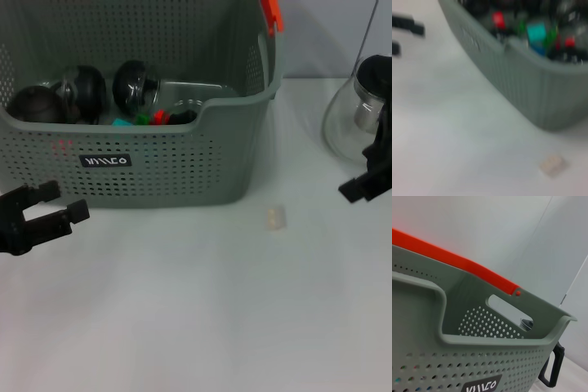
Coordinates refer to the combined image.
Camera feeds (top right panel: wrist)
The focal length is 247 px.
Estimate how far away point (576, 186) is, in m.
0.354
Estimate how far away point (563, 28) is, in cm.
50.3
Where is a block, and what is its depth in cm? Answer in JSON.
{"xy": [552, 165], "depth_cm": 37.1}
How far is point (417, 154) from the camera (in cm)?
41.7
